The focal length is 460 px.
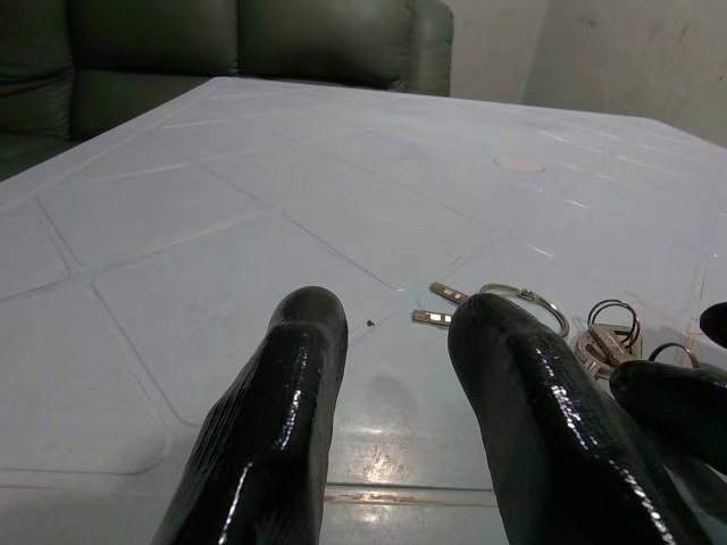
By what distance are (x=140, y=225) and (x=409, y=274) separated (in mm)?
148

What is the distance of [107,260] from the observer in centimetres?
21.3

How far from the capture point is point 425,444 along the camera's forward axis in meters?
0.139

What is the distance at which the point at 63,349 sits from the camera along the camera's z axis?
0.158 m

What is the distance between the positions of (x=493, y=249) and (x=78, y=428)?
0.709 ft

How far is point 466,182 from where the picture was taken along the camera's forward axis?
383mm

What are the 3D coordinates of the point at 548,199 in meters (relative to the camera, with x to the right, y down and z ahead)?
(0.139, -0.056, 0.365)

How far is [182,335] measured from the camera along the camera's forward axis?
0.172 m

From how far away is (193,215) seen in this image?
0.885 feet

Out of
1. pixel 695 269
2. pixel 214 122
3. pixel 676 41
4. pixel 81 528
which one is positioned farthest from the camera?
pixel 676 41

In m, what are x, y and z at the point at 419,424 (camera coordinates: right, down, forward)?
(0.015, 0.049, 0.146)

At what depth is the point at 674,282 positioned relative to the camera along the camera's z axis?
255mm

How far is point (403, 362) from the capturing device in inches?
6.73

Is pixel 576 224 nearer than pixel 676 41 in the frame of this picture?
Yes

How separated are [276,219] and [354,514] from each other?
7.50 inches

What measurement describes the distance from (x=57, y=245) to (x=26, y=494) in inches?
5.59

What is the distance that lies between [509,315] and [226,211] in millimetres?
226

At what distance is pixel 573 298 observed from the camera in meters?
0.226

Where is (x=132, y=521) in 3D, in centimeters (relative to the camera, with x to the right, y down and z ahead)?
(-5.8, 6.1, 11.0)

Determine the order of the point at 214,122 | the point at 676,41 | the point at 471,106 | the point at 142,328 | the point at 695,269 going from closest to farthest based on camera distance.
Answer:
1. the point at 142,328
2. the point at 695,269
3. the point at 214,122
4. the point at 471,106
5. the point at 676,41

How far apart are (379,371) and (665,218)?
304mm

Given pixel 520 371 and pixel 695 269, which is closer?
pixel 520 371

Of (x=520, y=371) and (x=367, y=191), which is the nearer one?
(x=520, y=371)
